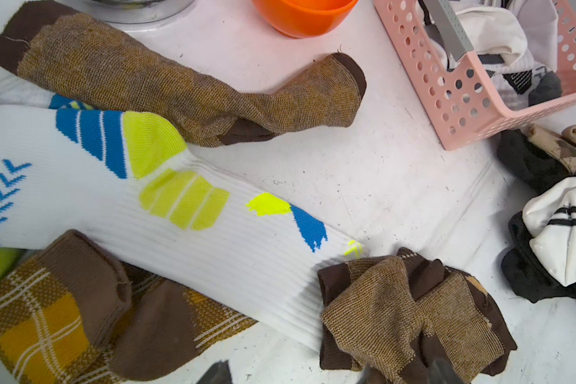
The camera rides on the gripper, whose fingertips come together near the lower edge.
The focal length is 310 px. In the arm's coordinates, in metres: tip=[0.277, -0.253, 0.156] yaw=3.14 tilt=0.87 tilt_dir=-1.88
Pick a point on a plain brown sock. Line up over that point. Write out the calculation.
Plain brown sock: pixel (174, 81)
Spot straight below the gripper: (253, 343)
Gap right in the picture ≈ -0.072 m
Gap up in the picture ≈ 0.161 m
Picture right, in the arm's axes = (cos(yaw), sin(yaw)) = (cos(3.14), sin(3.14)) = (-1.000, 0.002)
Picture up, in the arm's axes = (-sin(yaw), cos(yaw)) = (-0.002, -1.000)
Move = gap right · picture right + gap up · picture up = -0.072 · (-1.000, 0.002) + 0.161 · (-0.002, -1.000) = (0.072, -0.161) m
New position = tip + move = (0.277, -0.253) + (0.072, -0.161) = (0.349, -0.414) m
Distance to move = √(0.072² + (-0.161)²) = 0.176 m
Lined up before moving (within 0.02 m)? 0.176 ≥ 0.02, so no
